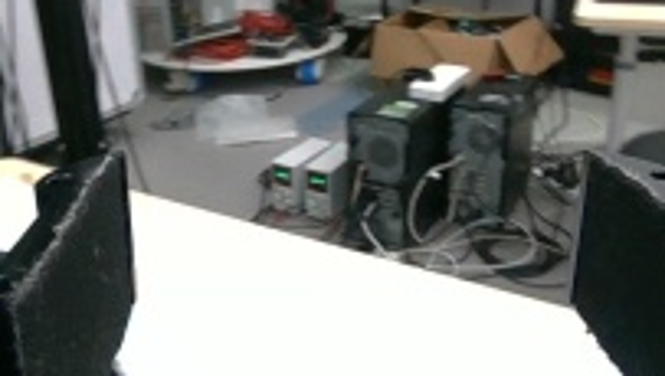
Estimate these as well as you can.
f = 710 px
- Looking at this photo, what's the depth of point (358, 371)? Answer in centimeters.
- roughly 47.2 centimeters
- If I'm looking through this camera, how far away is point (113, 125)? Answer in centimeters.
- roughly 265.3 centimeters
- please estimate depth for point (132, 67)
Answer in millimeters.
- roughly 2495 millimeters
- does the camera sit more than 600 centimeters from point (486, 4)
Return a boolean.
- false
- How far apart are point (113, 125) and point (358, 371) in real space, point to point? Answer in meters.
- roughly 2.369 meters
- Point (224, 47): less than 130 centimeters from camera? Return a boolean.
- false
